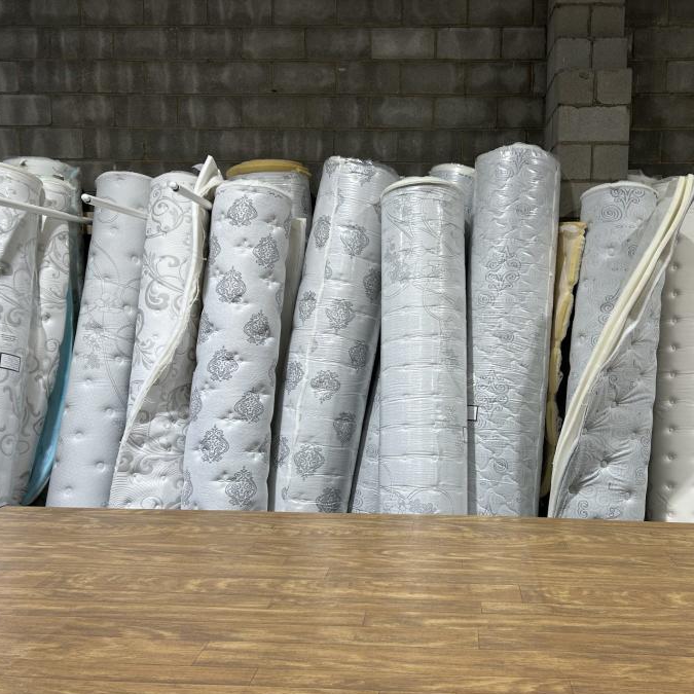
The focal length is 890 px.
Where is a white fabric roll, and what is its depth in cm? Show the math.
Location: (511, 323)
Opposite edges: (502, 514), (517, 144)
Size in pixels = √((517 − 502)² + (514 − 144)²) = 370 px
Actual size ≈ 180.0 cm
Depth = focal length × actual size ÷ size in pixels = 890 × 180.0 ÷ 370 = 433.0 cm
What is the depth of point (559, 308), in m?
4.456
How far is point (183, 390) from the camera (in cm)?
438.1
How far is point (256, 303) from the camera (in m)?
4.247
